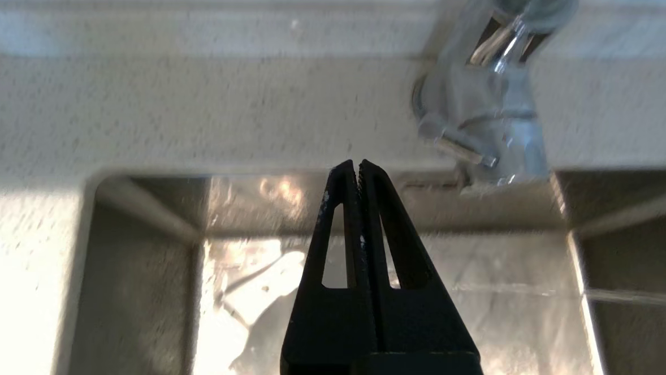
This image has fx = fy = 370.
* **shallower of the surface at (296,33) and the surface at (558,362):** The surface at (296,33).
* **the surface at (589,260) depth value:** 42.9 cm.
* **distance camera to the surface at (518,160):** 19.3 cm.
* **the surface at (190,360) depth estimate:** 39.9 cm.
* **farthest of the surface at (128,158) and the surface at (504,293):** The surface at (504,293).
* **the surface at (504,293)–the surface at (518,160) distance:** 33.2 cm.
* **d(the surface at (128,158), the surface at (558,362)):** 51.8 cm.
